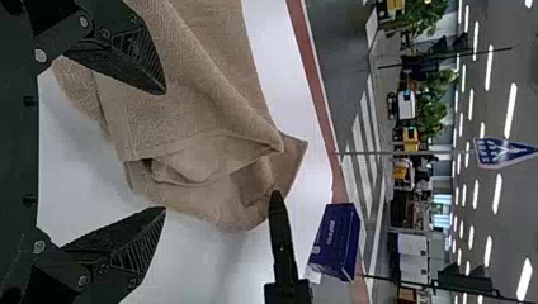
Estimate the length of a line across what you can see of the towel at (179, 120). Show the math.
Actual size ≈ 16.7 cm
Edge pixels: (121, 161), (255, 67)
Size in pixels = √((255 − 121)² + (161 − 67)²) = 164 px
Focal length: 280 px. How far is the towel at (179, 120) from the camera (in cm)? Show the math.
Distance = focal length × actual size / size in pixels = 280 × 16.7 / 164 = 28.5 cm
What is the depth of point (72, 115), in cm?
22.3
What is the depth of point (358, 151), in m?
5.042
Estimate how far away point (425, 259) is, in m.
7.804
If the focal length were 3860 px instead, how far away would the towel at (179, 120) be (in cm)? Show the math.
Distance = focal length × actual size / size in pixels = 3860 × 16.7 / 164 = 393.1 cm
